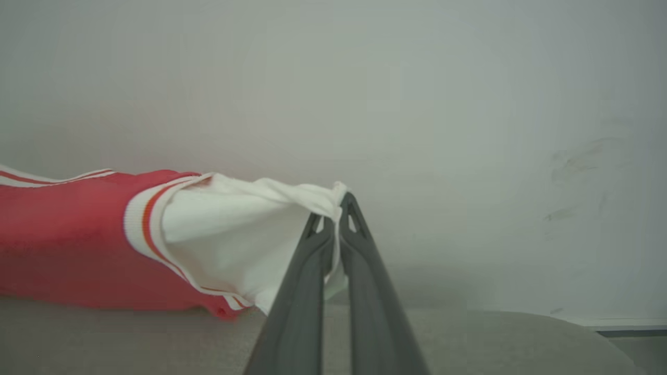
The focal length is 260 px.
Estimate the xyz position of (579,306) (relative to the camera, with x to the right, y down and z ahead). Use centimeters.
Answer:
(51.3, 25.3, 49.7)

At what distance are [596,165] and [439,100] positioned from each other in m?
0.241

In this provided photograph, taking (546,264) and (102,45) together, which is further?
(546,264)

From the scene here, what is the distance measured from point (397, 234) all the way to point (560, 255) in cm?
29.0

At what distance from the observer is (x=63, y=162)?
0.317 metres

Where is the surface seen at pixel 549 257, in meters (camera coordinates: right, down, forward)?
(0.366, 0.122, 0.412)

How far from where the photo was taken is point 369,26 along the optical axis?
236 millimetres

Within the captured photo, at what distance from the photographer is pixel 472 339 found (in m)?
0.242

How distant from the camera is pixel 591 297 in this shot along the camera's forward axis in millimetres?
480

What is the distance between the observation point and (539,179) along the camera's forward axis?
327 millimetres

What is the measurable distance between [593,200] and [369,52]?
0.383 m

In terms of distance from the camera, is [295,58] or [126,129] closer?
[295,58]

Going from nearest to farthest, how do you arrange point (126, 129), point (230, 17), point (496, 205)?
1. point (230, 17)
2. point (126, 129)
3. point (496, 205)

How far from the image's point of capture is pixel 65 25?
0.233m

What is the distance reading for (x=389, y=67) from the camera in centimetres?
25.6

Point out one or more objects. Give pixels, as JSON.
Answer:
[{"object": "grey table", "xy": [104, 344]}]

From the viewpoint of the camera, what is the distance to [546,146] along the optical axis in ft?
0.984

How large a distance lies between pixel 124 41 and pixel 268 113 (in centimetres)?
15.5
